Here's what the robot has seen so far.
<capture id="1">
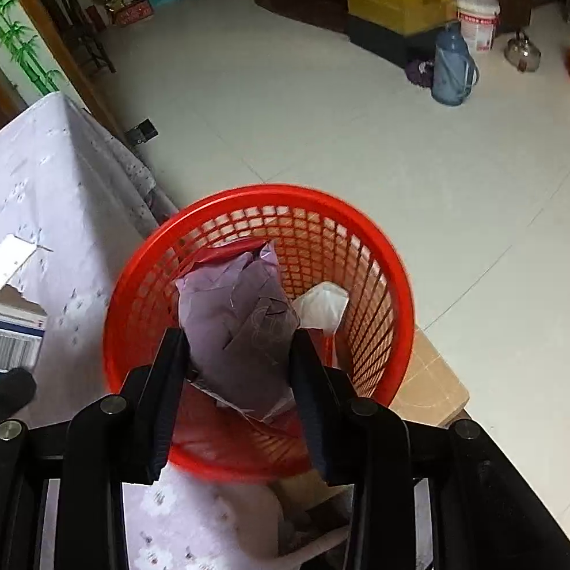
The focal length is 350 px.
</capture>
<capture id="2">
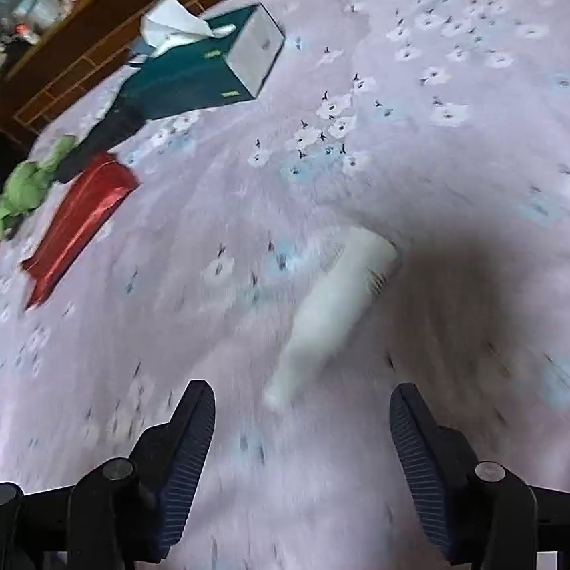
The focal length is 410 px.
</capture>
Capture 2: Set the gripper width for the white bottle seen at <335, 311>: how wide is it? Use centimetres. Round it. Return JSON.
{"result_cm": 3}

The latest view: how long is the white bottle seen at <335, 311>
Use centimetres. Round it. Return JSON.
{"result_cm": 10}

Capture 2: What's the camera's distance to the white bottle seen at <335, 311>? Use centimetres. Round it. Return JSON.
{"result_cm": 19}

